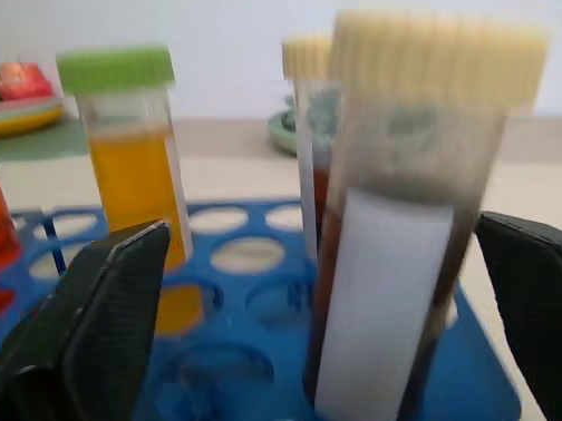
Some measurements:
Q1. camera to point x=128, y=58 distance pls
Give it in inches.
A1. roughly 5.1in

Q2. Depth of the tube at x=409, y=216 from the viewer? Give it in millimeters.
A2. roughly 79mm

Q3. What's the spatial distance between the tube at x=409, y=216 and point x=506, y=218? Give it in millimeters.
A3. roughly 21mm

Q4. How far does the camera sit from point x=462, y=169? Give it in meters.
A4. roughly 0.078m

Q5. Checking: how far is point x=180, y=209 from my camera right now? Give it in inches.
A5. roughly 6.1in

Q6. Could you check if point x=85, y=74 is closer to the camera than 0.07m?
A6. nope

